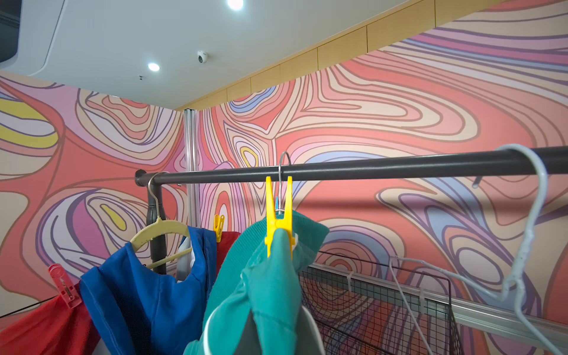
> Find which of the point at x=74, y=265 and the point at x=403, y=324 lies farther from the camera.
point at x=74, y=265
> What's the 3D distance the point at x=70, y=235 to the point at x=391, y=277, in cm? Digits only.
82.0
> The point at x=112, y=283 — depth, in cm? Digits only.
28.7
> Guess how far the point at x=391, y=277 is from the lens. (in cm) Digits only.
44.1
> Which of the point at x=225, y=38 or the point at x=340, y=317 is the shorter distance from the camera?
point at x=340, y=317
